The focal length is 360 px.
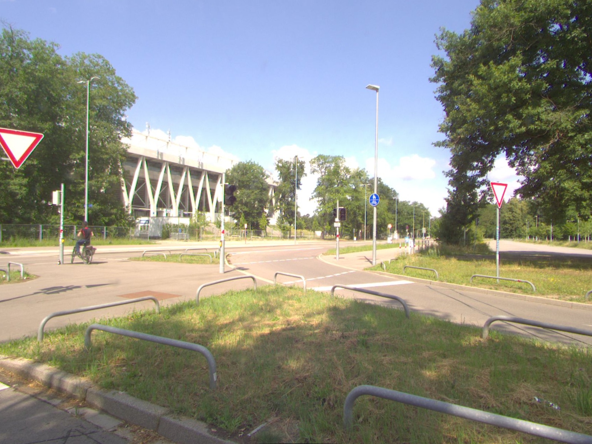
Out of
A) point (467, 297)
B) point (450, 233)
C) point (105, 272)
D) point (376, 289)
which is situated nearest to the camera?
point (467, 297)

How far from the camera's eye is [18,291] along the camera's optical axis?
8.74 meters

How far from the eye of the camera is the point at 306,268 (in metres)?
16.4

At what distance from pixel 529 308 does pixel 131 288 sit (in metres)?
9.44

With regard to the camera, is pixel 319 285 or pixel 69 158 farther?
pixel 69 158

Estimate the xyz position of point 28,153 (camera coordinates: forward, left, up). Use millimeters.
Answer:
(7434, 5438, 1338)

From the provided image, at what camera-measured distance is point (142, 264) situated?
16229mm

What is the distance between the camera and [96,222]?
45.2m

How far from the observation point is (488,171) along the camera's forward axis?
56.5 ft

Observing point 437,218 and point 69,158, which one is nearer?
point 437,218

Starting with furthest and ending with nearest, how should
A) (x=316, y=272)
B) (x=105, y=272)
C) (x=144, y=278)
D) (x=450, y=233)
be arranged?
(x=450, y=233) → (x=316, y=272) → (x=105, y=272) → (x=144, y=278)

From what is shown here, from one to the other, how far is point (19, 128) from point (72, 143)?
5165cm

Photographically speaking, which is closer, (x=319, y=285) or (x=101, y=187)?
(x=319, y=285)

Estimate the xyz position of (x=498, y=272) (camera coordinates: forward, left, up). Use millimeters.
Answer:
(14725, -8263, -1965)

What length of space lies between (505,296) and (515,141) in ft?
38.2

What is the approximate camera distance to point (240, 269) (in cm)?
1507

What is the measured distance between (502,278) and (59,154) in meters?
46.9

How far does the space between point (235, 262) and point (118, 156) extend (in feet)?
129

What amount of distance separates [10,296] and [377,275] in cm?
1117

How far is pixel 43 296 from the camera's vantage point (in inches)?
315

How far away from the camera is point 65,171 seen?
43879 millimetres

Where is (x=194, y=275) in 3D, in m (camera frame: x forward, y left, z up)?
(12.08, 3.39, -1.73)

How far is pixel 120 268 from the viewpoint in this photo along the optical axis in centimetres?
1405
